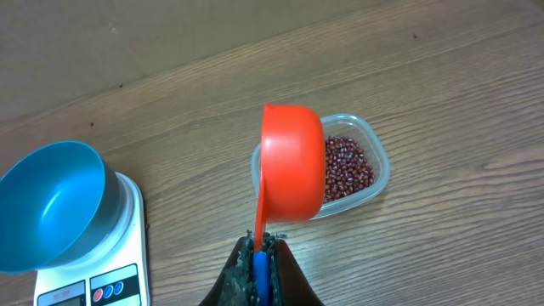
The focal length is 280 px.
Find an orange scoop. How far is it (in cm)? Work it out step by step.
Position in the image: (291, 189)
Opposite edges: (260, 177), (323, 182)
Size in the image = √((323 - 260)² + (182 - 177)²) = 63 px
Actual size ≈ 2.2 cm
Distance from the camera = focal length · actual size / size in the image = 280 · 2.2 / 63 = 9.8 cm
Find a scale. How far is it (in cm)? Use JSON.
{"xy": [103, 280], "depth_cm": 36.2}
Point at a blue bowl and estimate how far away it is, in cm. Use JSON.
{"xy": [59, 186], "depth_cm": 41.0}
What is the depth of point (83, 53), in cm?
49.7
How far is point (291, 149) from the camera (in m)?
0.092
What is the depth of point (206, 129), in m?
0.478
